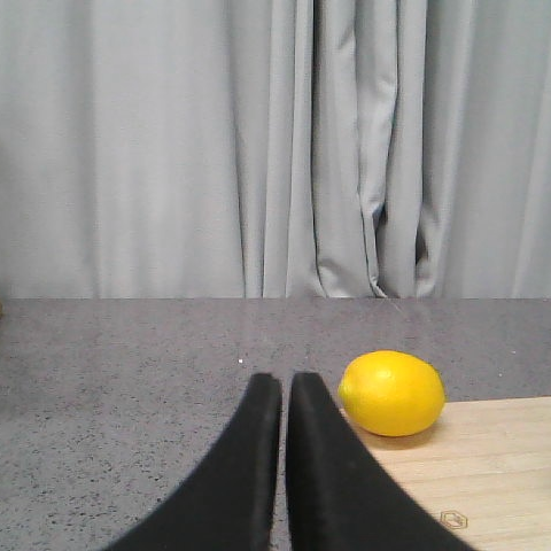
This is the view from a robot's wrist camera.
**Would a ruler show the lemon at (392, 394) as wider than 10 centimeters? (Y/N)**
N

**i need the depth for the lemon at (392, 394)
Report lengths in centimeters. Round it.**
It's roughly 41 centimeters from the lens.

